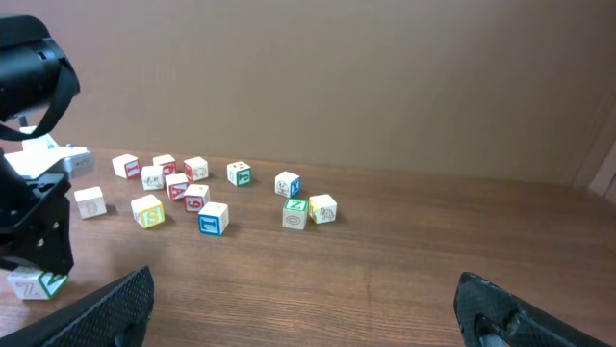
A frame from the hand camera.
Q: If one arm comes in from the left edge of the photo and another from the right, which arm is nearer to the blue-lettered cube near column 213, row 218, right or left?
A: Left.
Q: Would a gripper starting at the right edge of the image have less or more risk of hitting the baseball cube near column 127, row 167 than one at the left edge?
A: Less.
